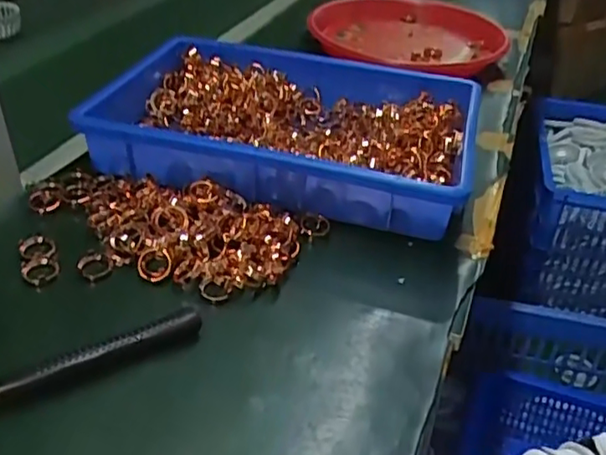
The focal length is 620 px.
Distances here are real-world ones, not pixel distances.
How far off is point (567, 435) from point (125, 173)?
81.9cm

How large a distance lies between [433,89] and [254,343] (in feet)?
1.220

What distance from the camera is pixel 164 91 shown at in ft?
2.151

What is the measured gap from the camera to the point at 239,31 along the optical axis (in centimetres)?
99.1

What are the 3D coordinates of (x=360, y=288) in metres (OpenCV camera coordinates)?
(0.046, 0.049, 0.497)

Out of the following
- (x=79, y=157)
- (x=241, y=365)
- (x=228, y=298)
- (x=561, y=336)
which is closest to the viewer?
(x=241, y=365)

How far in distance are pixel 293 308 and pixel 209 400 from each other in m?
0.103

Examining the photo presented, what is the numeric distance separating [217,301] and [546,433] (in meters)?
0.765

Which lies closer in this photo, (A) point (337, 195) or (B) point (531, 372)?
(A) point (337, 195)

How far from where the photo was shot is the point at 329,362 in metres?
0.433

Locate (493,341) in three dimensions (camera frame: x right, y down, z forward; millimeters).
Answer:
(308, 185, 1005)

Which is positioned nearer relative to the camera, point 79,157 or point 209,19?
point 79,157

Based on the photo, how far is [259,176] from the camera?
1.782 ft

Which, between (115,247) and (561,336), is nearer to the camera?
(115,247)

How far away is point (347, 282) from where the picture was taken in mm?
502

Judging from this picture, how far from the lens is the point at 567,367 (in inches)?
39.71

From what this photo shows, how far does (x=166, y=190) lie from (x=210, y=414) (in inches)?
8.68

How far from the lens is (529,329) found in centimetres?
98.5

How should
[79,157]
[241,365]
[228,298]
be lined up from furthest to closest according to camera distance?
[79,157] → [228,298] → [241,365]

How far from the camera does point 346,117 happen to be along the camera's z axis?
27.34 inches

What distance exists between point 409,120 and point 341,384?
12.89 inches

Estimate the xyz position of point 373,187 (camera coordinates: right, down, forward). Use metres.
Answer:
(0.059, -0.033, 0.517)

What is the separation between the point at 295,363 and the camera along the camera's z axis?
1.422 feet
